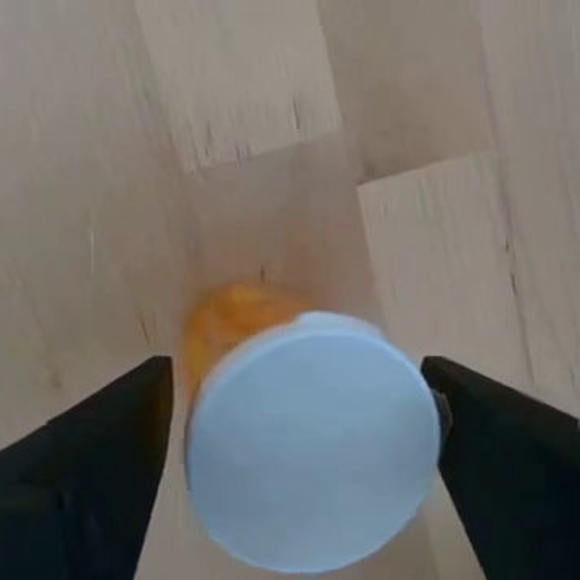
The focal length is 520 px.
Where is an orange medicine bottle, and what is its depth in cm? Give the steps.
Location: (308, 435)
Endpoints: (216, 541), (403, 354)
Size in pixels = √((403 - 216)² + (541 - 354)²) = 264 px
Physical size ≈ 4.2 cm
Depth = focal length × physical size / size in pixels = 520 × 4.2 / 264 = 8.3 cm
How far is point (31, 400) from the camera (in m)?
0.141
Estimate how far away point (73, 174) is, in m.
0.133
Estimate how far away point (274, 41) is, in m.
0.136
